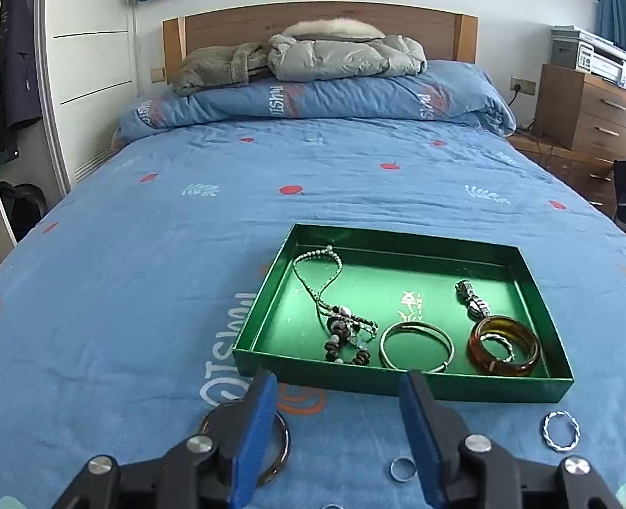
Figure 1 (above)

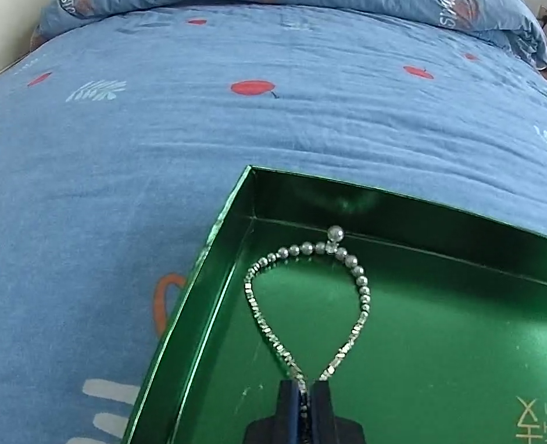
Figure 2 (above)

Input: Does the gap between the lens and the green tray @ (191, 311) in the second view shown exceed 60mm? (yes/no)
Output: yes
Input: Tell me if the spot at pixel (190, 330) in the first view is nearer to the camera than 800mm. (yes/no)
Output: yes
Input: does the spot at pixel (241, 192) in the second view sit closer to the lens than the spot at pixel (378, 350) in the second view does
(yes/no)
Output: no
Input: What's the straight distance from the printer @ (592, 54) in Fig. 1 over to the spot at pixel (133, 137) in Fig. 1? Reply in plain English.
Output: Just about 2162mm.
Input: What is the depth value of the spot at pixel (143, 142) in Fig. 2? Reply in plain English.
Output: That's 258mm.
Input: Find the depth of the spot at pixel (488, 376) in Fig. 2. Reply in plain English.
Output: It's 125mm away.
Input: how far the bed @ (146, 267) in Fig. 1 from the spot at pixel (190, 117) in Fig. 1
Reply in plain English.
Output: It's about 936mm.
